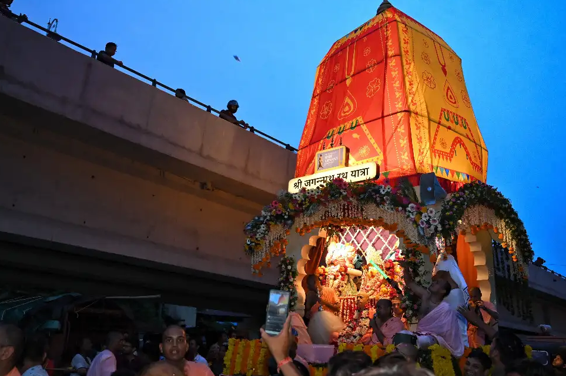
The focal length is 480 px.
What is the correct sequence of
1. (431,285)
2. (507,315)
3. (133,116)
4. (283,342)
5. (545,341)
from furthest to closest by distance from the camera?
(507,315) → (133,116) → (545,341) → (431,285) → (283,342)

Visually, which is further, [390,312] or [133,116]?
[133,116]

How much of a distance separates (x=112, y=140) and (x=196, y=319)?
8.77m

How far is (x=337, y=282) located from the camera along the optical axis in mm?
10406

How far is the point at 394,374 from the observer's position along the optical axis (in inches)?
47.6

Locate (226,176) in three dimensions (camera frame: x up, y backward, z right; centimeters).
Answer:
(30, -1290, -150)

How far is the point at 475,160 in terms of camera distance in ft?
35.8

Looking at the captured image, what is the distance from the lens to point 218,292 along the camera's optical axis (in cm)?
1521

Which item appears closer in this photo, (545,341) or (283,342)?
(283,342)

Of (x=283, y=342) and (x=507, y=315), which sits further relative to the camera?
(x=507, y=315)

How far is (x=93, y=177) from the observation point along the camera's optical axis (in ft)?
38.7

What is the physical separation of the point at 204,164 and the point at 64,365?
553 centimetres

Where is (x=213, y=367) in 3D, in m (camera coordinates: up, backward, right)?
(-3.68, -9.76, -1.42)

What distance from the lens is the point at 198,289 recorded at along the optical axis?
14702mm

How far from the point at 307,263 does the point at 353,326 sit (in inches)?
68.3

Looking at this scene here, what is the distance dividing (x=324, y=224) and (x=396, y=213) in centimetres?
190

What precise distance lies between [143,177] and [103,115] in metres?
2.45

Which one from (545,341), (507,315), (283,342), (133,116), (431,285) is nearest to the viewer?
(283,342)

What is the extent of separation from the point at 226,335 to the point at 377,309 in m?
7.04

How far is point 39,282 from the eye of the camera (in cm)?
1254

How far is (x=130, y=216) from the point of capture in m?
12.2

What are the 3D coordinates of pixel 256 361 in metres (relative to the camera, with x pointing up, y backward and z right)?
(-2.81, -7.71, -0.43)

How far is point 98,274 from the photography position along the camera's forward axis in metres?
12.5
